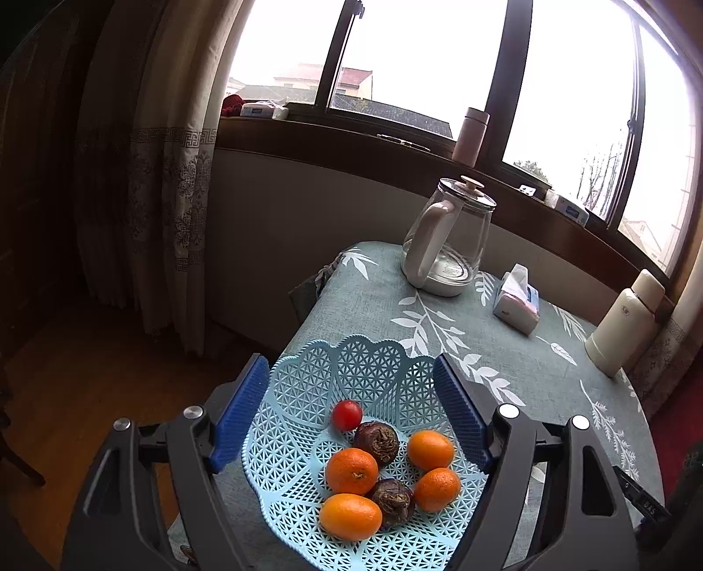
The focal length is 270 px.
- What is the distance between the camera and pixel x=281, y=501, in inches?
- around 5.1 in
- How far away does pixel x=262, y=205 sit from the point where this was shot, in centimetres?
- around 78.4 cm
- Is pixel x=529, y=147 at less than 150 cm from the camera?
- yes
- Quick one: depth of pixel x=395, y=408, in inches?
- around 9.8 in
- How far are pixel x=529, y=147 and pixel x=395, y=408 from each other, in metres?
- around 0.855 m
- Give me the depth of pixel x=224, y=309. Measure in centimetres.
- around 104.8 cm
